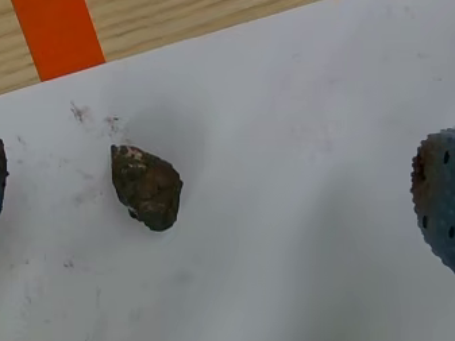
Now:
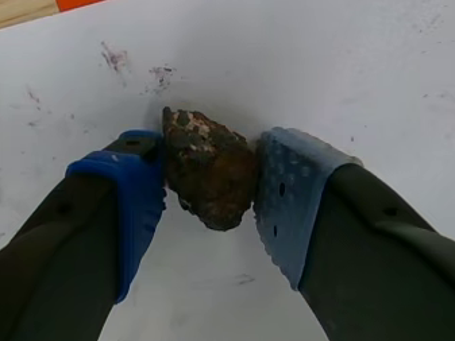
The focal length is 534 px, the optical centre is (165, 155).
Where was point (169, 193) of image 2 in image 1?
[120, 207]
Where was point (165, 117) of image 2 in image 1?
[112, 150]
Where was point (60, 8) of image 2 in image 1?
[41, 79]
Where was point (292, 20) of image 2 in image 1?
[196, 82]
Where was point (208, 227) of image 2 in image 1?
[151, 228]
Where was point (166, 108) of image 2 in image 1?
[113, 145]
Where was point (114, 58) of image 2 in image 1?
[79, 112]
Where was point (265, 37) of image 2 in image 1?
[179, 94]
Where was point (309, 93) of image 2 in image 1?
[213, 131]
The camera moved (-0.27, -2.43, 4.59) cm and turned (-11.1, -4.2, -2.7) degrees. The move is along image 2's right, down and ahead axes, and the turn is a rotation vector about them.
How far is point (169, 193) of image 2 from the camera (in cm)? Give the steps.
In image 1: (120, 207)
Lens distortion: small
Corrected for the turn = (120, 207) rotated by (11.1, 4.2, 2.7) degrees = (159, 102)
Parallax in y = 102 − 193 = -91 px
Pixels from centre = 102 − 155 = -53 px
Depth = (focal length × move down − pixels from centre × move ahead) ÷ parallax = (534 × (-2.43) − (-53) × 4.59) ÷ (-91) = (-1297.62 − (-243.27)) ÷ (-91) = -1054.35 ÷ (-91) = 11.6 cm
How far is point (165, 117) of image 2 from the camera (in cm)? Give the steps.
In image 1: (112, 150)
Lens distortion: small
Corrected for the turn = (112, 150) rotated by (11.1, 4.2, 2.7) degrees = (153, 44)
Parallax in y = 44 − 117 = -73 px
Pixels from centre = 44 − 155 = -111 px
Depth = (focal length × move down − pixels from centre × move ahead) ÷ parallax = (534 × (-2.43) − (-111) × 4.59) ÷ (-73) = (-1297.62 − (-509.49)) ÷ (-73) = -788.13 ÷ (-73) = 10.8 cm
